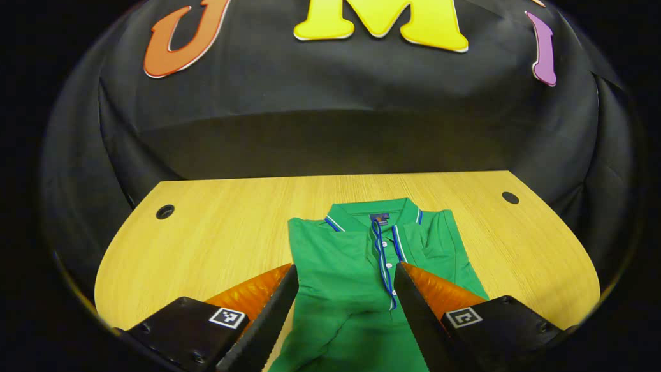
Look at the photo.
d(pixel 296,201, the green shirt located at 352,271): 19.6 centimetres
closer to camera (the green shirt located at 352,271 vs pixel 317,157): the green shirt located at 352,271
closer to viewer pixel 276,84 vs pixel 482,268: pixel 482,268
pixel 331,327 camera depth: 17.0 centimetres
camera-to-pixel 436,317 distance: 6.7 centimetres
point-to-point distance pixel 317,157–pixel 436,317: 40.0 centimetres
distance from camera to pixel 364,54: 29.8 centimetres
